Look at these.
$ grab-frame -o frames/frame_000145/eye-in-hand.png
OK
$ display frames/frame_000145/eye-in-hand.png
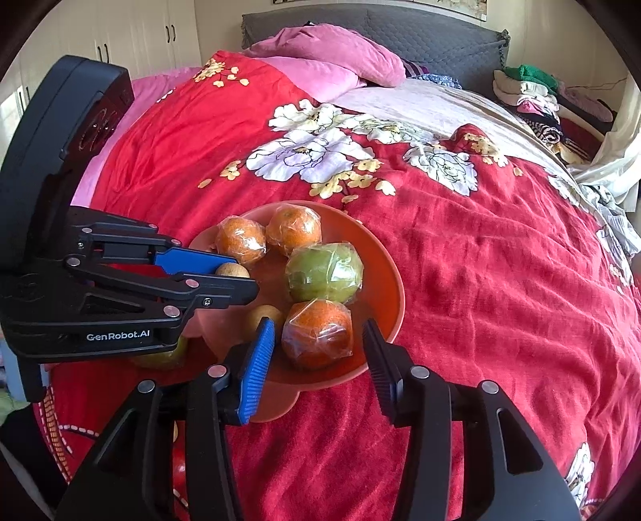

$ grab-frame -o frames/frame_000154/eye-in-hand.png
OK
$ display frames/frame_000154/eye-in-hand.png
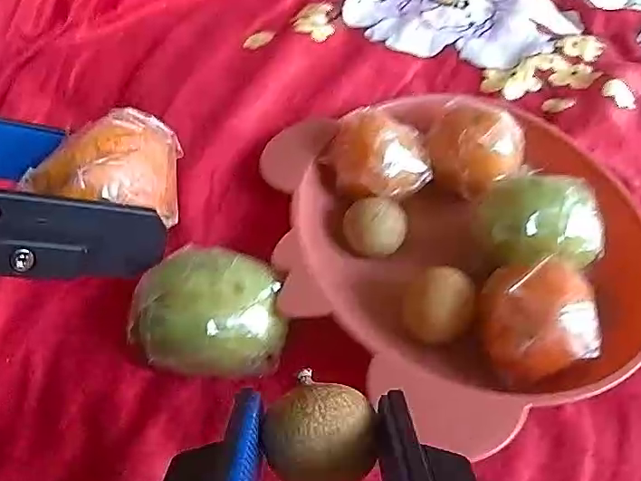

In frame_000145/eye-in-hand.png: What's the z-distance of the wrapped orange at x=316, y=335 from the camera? It's about 11.9 centimetres away.
